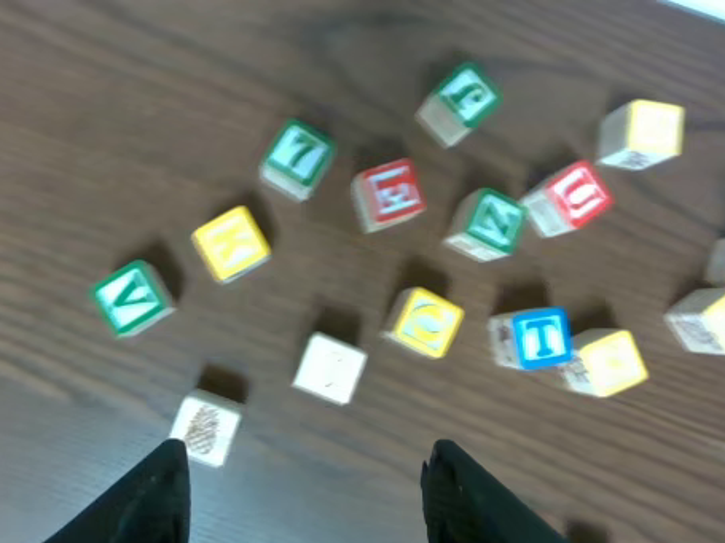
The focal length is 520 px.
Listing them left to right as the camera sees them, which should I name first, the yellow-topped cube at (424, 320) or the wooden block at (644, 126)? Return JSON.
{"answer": "the yellow-topped cube"}
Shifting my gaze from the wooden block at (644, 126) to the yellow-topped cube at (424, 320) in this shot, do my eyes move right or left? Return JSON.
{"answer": "left"}
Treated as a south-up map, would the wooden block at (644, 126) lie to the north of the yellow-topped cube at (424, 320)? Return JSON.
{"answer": "no"}
